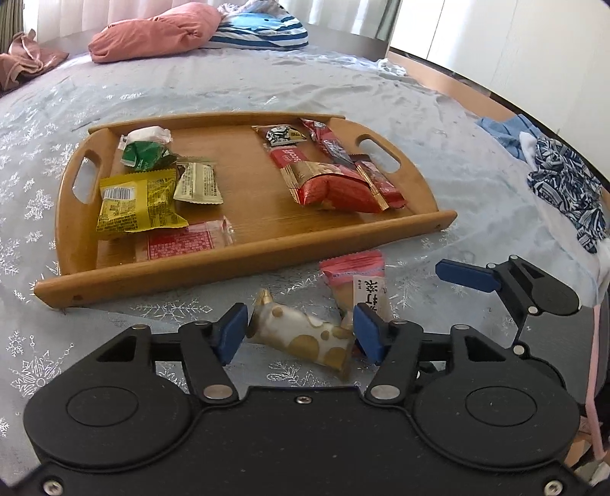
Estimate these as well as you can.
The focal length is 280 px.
Operator: Find the depth of the white-and-gold packet near x=305, y=336. In metres, please.
Robot: 0.147 m.
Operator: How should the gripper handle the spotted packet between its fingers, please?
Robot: Gently, with a light squeeze
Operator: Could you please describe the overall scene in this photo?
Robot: A wooden tray with handles sits on a bed covered in a silvery-grey, snowflake-patterned cloth, holding small wrapped packets in two groups. In front of it, a black gripper with blue-tipped fingers is at a white-and-gold packet, with a pink-topped packet just beside it. Folded bedding and some clothes lie further back on the bed.
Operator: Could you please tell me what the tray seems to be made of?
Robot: The tray seems to be made of wood.
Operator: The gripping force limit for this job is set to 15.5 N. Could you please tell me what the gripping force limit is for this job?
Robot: The gripping force limit is 15.5 N.
